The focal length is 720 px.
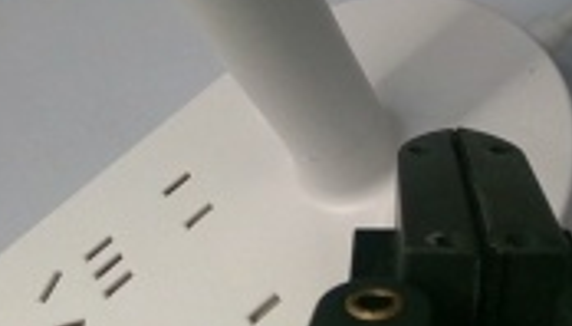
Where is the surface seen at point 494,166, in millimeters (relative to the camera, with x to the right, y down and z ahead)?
(28, 0, 91)

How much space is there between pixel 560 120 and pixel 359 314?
3.89 inches

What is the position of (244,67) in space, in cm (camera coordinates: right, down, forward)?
(-0.7, -1.7, 12.7)

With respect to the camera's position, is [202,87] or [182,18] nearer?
[202,87]

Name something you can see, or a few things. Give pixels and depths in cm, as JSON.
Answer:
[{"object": "white round lamp stem", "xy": [317, 126], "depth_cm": 14.1}]

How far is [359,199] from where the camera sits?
6.22 inches

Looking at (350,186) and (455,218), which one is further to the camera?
(350,186)

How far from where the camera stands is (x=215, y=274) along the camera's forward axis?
6.46 inches

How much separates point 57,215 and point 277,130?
7.8 centimetres

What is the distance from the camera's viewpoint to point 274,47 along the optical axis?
12.2 cm

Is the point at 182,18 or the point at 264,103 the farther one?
the point at 182,18

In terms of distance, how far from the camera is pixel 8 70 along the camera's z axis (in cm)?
29.0

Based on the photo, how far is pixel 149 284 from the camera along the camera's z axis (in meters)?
0.171

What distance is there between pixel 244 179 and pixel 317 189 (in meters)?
0.022

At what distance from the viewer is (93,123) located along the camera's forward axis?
255 mm

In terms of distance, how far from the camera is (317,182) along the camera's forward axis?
15.8cm

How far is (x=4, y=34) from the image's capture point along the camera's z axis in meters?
0.304

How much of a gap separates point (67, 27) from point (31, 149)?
2.22 inches
